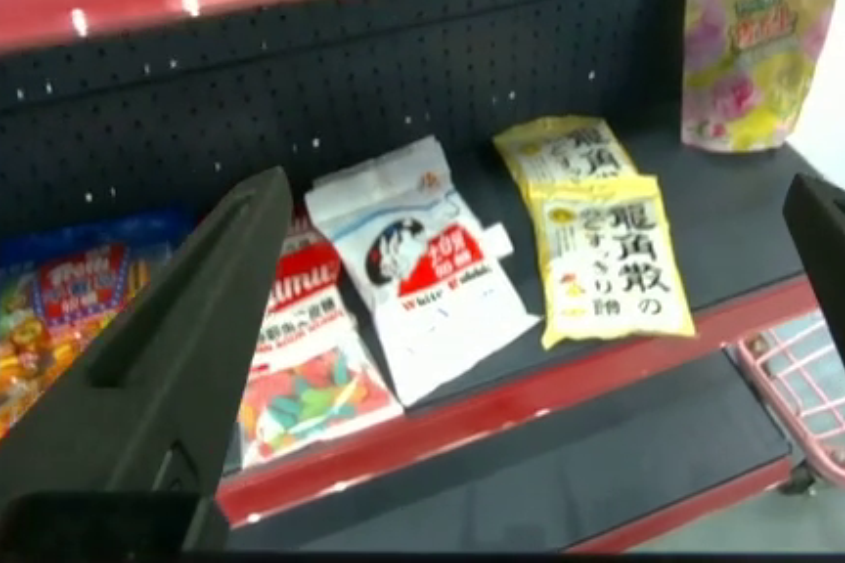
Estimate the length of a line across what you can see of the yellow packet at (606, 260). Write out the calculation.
True span ≈ 12.7 cm
Edge pixels: (541, 266), (674, 254)
Apparent span = √((674 - 541)² + (266 - 254)²) = 134 px
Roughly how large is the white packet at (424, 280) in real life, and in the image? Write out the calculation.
True span ≈ 21.9 cm
Edge pixels: (360, 167), (473, 366)
Apparent span = √((473 - 360)² + (366 - 167)²) = 229 px
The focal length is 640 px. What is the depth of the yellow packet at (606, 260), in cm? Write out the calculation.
Depth = focal length · true span / apparent span = 640 · 12.7 / 134 = 60.7 cm
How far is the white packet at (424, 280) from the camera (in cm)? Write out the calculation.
Depth = focal length · true span / apparent span = 640 · 21.9 / 229 = 61.2 cm
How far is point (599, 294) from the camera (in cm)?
57.6
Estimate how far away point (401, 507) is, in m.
0.858
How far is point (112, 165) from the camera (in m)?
0.596
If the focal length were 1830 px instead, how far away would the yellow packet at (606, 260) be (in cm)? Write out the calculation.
Depth = focal length · true span / apparent span = 1830 · 12.7 / 134 = 173.4 cm
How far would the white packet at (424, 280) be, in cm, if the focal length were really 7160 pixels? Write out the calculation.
Depth = focal length · true span / apparent span = 7160 · 21.9 / 229 = 684.7 cm
